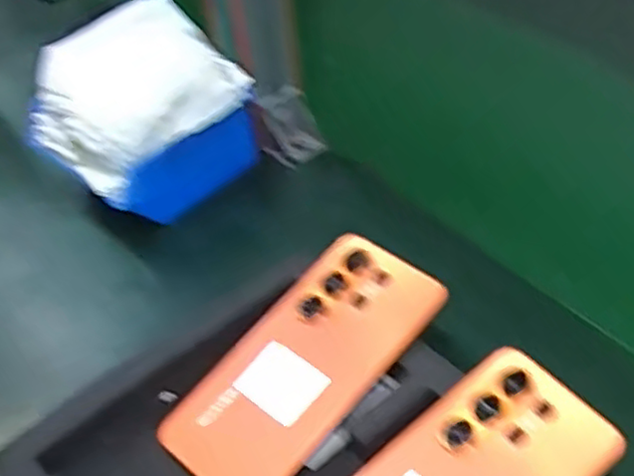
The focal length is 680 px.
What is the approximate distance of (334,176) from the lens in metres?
0.54

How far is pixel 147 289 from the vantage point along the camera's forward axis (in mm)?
473

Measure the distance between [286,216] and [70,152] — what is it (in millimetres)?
160

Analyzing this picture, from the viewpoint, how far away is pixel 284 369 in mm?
373

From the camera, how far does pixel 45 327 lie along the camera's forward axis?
0.47m

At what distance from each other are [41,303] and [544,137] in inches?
21.83

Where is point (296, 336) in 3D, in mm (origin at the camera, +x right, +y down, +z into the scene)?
(-12, 58, 391)

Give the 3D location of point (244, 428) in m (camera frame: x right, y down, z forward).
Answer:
(-0.039, 0.104, 0.361)

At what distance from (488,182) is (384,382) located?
449 mm

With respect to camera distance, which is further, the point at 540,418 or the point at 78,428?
the point at 78,428

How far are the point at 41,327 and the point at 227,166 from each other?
0.18m

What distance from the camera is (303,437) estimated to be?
1.144ft

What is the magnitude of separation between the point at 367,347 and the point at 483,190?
1.415ft

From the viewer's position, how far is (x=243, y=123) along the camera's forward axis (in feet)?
1.69

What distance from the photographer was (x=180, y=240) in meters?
0.49

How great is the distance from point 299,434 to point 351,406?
3.2 cm

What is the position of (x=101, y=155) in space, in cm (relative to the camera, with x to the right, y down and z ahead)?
(-14.4, -5.2, 47.9)

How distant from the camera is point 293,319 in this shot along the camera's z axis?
1.313ft

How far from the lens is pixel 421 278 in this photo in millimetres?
387
